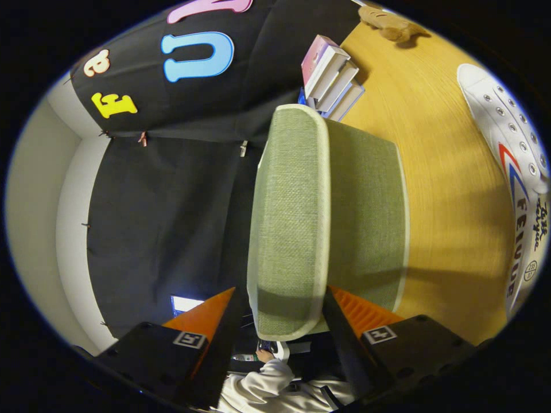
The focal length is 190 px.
What is the distance between the camera and the point at (423, 303)?
The point at (423, 303) sits about 12.9 cm away.
From where this photo was taken, how far away is the point at (359, 301)?
Looks like 10.1 cm.
In the actual world, the point at (402, 240) is how far from the point at (359, 301)?
I get 12.3 cm.
distance from camera to the point at (419, 115)?
The point at (419, 115) sits about 16.3 cm away.
